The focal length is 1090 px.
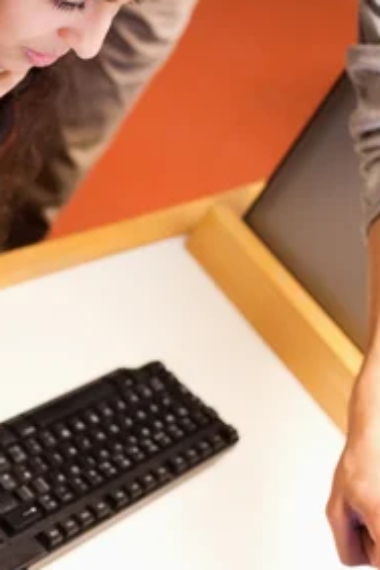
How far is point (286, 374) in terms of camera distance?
1.09 metres

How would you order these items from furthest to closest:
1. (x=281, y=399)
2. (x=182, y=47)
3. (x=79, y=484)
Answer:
1. (x=182, y=47)
2. (x=281, y=399)
3. (x=79, y=484)

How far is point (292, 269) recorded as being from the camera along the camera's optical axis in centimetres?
116

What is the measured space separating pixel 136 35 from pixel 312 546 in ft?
2.53

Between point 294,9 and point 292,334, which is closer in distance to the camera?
point 292,334

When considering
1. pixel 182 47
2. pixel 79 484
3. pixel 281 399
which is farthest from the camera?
pixel 182 47

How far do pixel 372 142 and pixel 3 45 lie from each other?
0.40 meters

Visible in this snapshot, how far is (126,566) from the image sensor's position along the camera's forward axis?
0.85 metres

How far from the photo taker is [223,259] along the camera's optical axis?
3.73 feet

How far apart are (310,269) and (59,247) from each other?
0.88 ft

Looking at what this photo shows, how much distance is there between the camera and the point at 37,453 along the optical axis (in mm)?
849

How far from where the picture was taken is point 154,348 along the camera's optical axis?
1032 mm

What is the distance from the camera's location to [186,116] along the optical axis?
2.38 metres

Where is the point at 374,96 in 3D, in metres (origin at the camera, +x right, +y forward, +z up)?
(0.18, 1.04, 0.18)

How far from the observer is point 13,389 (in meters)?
0.92

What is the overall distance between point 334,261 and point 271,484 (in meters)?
0.25

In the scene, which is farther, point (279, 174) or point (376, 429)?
point (279, 174)

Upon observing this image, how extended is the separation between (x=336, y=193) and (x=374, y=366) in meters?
0.24

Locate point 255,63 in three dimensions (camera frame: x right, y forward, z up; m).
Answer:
(0.16, 2.60, 0.53)

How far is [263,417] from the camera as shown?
103 centimetres

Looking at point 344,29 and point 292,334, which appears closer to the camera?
point 292,334

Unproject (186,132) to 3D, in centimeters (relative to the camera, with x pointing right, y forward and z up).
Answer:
(-1, 234, 33)

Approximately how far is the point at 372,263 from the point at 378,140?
116mm
